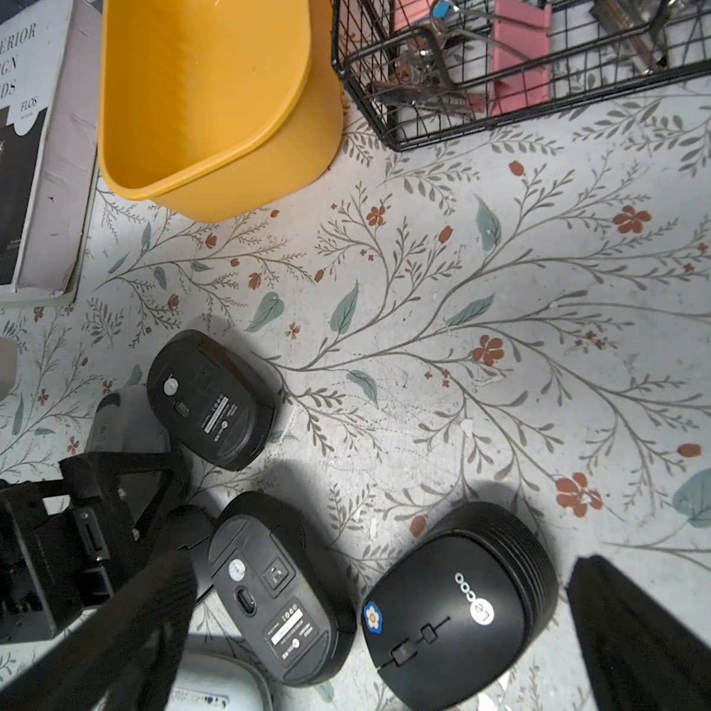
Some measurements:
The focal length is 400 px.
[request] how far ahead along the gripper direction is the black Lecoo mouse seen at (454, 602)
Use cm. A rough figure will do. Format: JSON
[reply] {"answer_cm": 5}
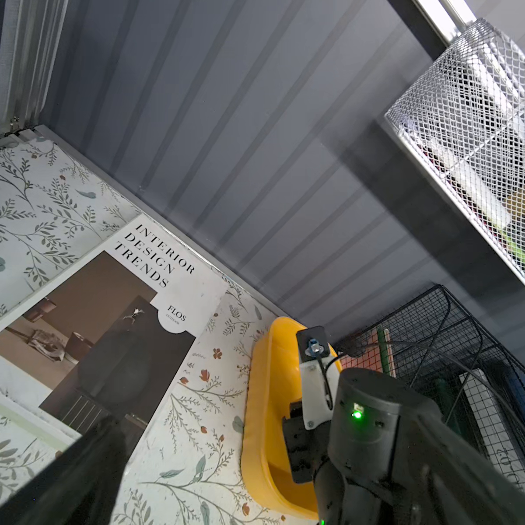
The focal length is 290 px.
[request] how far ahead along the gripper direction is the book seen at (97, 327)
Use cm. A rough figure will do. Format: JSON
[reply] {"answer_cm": 19}
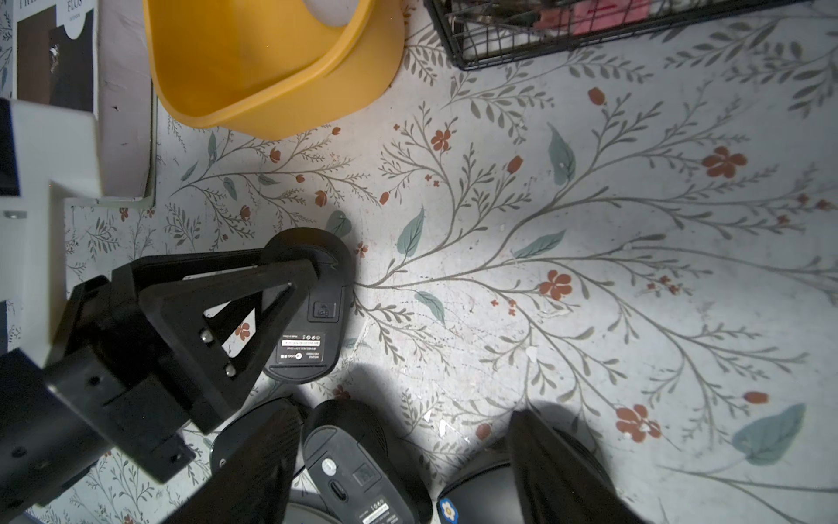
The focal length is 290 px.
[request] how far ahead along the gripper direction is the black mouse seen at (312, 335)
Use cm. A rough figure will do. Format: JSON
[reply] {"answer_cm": 9}
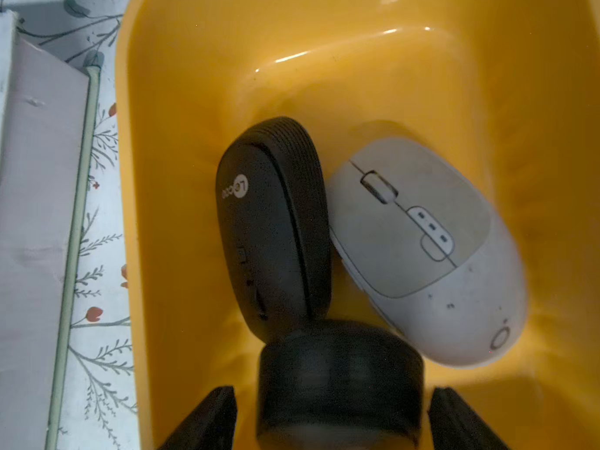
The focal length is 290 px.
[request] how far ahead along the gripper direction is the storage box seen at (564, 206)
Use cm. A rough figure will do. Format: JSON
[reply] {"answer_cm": 4}
